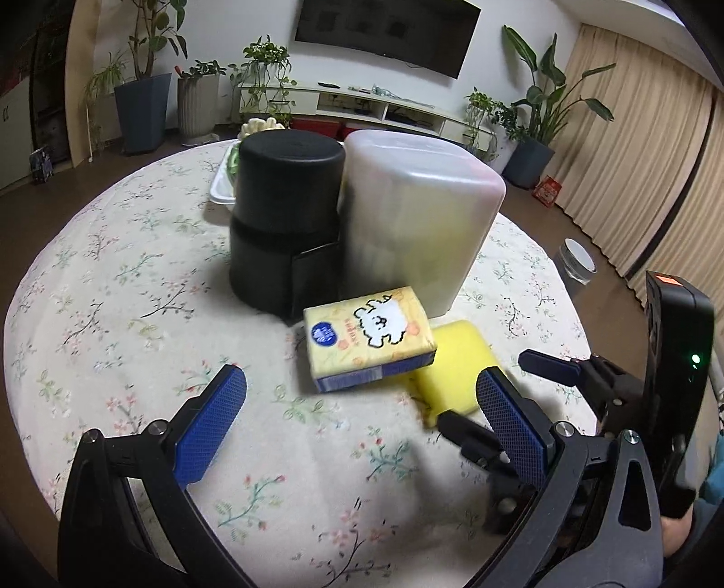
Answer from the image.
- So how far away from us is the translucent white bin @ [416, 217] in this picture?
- Roughly 15.7 centimeters.
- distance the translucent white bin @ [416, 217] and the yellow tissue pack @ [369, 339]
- Roughly 7.6 centimeters.
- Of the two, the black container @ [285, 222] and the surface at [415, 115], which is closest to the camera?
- The black container @ [285, 222].
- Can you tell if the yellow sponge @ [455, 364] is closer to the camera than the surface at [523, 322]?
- Yes.
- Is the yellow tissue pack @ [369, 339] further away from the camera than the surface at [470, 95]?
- No.
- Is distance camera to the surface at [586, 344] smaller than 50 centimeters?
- Yes.
